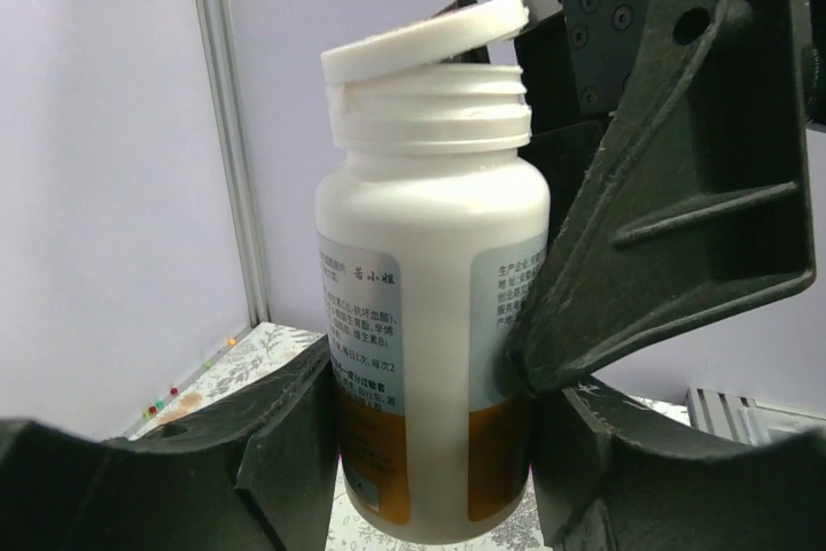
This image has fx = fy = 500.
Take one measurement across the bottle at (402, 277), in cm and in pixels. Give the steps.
Physical span ≈ 4.3 cm
Edge pixels: (324, 286), (539, 264)
Span in the image = √((539 - 324)² + (286 - 264)²) = 216 px
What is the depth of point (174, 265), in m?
0.698
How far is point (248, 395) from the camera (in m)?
0.092
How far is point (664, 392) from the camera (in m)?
0.763
